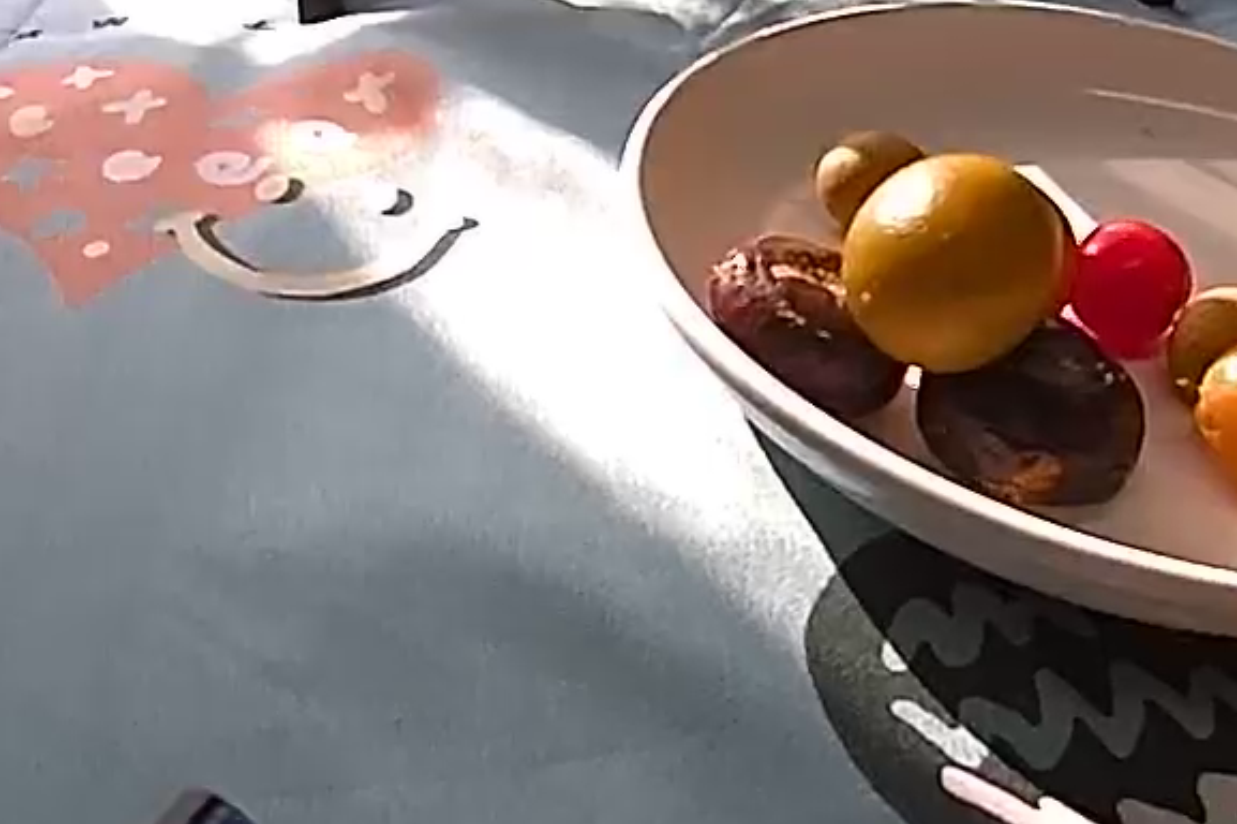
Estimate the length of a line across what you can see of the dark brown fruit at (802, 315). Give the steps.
Actual span ≈ 4.2 cm
Opposite edges: (737, 250), (887, 400)
Span in the image = √((887 - 737)² + (400 - 250)²) = 212 px
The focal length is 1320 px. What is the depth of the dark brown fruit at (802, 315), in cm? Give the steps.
Distance from the camera = focal length × actual span / span in the image = 1320 × 4.2 / 212 = 26.2 cm
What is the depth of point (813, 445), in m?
0.22
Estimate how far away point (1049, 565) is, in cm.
20.8
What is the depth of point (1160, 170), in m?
0.38
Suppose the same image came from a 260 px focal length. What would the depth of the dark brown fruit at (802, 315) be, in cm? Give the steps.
Distance from the camera = focal length × actual span / span in the image = 260 × 4.2 / 212 = 5.2 cm
